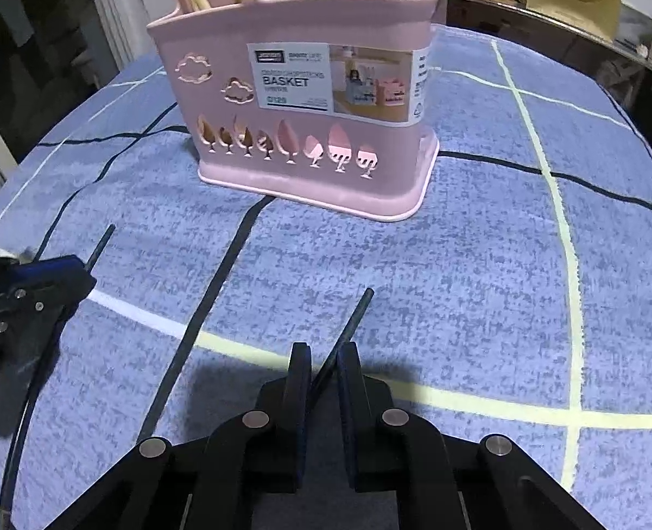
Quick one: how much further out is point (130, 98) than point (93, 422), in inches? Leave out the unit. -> 8.7
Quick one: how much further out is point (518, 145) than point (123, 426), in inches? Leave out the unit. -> 3.5
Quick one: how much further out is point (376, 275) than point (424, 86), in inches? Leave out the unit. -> 1.0
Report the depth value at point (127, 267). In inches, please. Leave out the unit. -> 6.5
